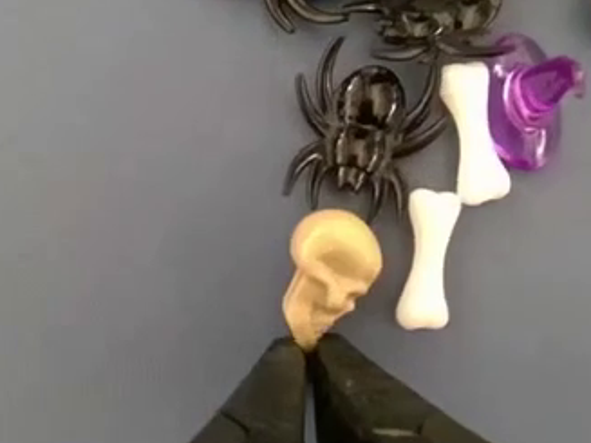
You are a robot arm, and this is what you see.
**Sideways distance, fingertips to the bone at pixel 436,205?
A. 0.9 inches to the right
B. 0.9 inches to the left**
A

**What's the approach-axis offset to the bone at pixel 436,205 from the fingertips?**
0.2 inches

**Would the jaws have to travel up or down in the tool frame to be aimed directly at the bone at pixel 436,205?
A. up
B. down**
A

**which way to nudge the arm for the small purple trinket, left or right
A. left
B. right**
B

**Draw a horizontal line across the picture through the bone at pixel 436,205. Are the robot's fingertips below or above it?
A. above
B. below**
B

